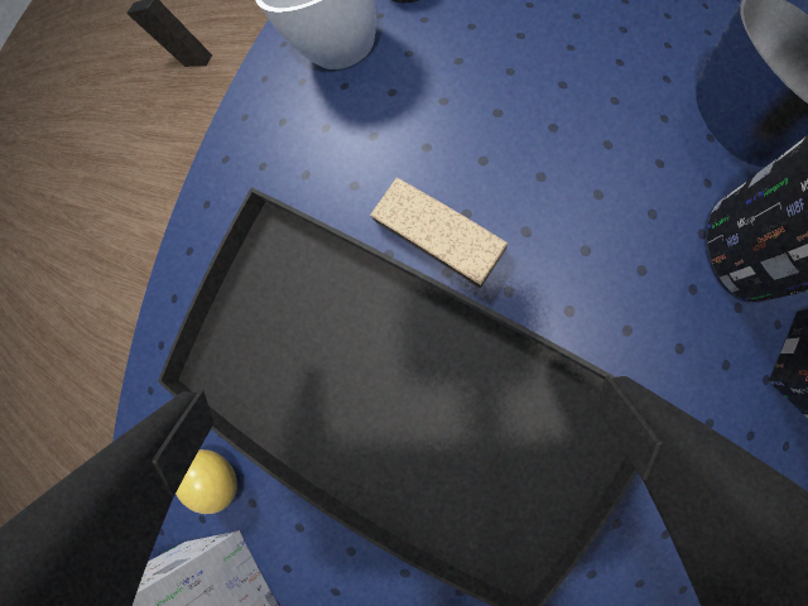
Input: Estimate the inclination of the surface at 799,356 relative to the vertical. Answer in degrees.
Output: 0 deg
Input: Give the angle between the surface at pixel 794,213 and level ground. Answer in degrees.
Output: 90 deg
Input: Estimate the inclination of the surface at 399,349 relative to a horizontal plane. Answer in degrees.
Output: 0 deg
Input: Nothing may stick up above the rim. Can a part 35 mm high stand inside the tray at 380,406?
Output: no
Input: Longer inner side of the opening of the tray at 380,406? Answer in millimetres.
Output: 256 mm
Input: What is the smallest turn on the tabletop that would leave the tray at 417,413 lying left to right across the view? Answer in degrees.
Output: 29 deg
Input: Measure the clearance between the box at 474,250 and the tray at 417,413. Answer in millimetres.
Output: 9 mm
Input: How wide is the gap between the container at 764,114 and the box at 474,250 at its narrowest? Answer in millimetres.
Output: 161 mm
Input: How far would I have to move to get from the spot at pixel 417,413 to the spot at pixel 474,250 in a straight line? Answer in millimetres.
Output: 89 mm
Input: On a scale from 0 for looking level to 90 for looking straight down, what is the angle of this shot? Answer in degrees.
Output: 77 deg
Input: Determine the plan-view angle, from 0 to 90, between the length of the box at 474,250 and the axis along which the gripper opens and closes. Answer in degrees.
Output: 37 deg
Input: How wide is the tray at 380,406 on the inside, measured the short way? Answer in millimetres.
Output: 131 mm
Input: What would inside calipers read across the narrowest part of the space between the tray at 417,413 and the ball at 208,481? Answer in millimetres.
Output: 13 mm
